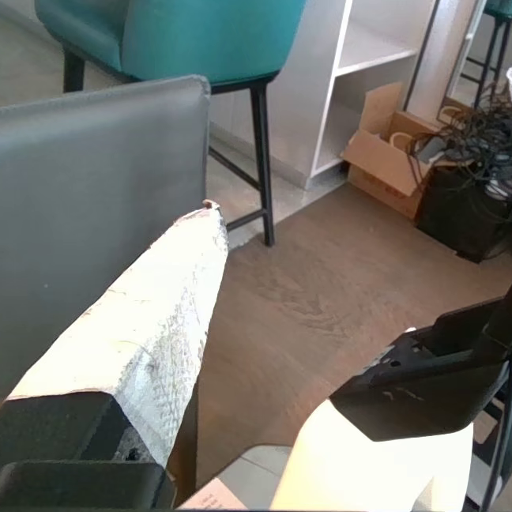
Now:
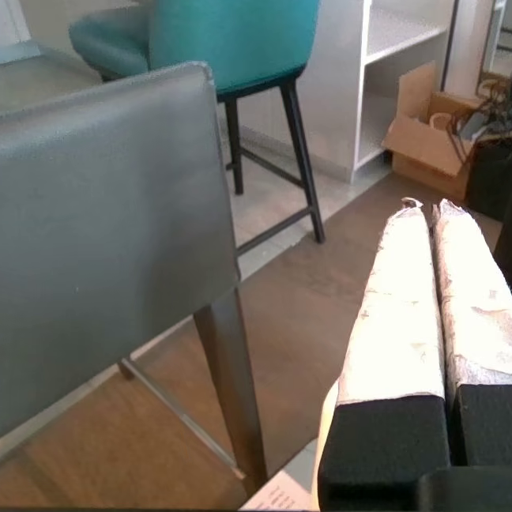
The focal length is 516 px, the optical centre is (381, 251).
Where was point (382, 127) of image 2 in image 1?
[343, 138]
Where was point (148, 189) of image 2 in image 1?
[133, 193]
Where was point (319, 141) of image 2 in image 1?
[280, 144]
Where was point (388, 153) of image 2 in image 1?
[345, 164]
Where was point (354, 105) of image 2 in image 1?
[319, 113]
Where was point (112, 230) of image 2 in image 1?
[91, 230]
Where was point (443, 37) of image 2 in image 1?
[413, 59]
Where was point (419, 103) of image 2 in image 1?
[382, 120]
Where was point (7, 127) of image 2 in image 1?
[7, 122]
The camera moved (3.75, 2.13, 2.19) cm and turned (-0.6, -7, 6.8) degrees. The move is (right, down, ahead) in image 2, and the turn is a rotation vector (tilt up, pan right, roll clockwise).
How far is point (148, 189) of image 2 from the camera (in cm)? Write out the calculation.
In image 1: (133, 193)
Lens distortion: small
Corrected for the turn = (133, 193) rotated by (0.6, 7, -6.8) degrees = (201, 215)
Shift in x = 201 - 148 = 53 px
Pixels from centre = 201 - 381 = -180 px
Depth = (focal length * move right - pixels from centre * move ahead) / shift = (516 * 3.75 - (-180) * 2.19) / 53 = (1935 - (-394.2)) / 53 = 2329.2 / 53 = 43.9 cm
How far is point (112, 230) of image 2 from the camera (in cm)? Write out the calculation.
In image 1: (91, 230)
Lens distortion: small
Corrected for the turn = (91, 230) rotated by (0.6, 7, -6.8) degrees = (168, 255)
Shift in x = 168 - 112 = 56 px
Pixels from centre = 168 - 381 = -213 px
Depth = (focal length * move right - pixels from centre * move ahead) / shift = (516 * 3.75 - (-213) * 2.19) / 56 = (1935 - (-466.47)) / 56 = 2401.47 / 56 = 42.9 cm
